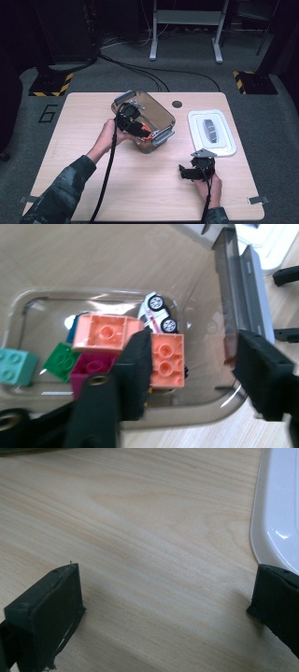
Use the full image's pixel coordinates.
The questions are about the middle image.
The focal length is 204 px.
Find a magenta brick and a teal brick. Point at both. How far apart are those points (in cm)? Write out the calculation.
Magenta brick: at (89, 366), depth ≈ 17.4 cm
Teal brick: at (9, 366), depth ≈ 19.3 cm
Difference across the image ≈ 8.5 cm
Depth difference = 19.3 - 17.4 = 1.9 cm
Straight-line distance = √(difference across the image² + depth difference²) = √(8.5² + 1.9²) = 8.7 cm
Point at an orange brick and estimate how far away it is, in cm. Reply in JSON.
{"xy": [106, 332], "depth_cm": 18.2}
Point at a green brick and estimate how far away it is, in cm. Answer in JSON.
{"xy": [63, 360], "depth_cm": 20.3}
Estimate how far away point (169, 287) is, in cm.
27.1
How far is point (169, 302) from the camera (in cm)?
26.4
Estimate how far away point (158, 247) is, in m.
0.29
